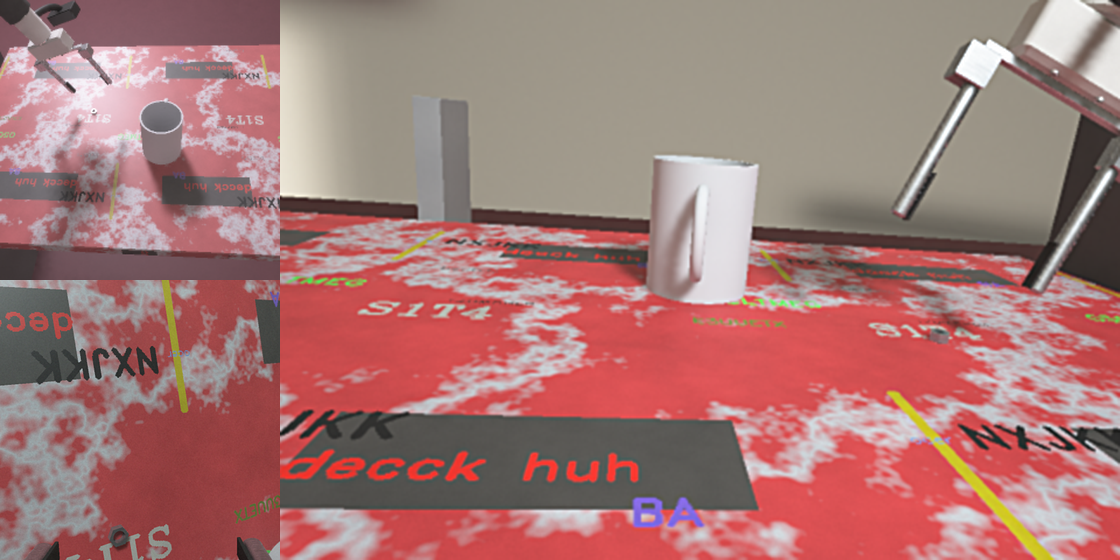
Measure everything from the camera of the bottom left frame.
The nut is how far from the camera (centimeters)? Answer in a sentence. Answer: The estimated depth of the nut from the camera is 19.9 cm.
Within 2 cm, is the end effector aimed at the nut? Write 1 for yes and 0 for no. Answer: 0
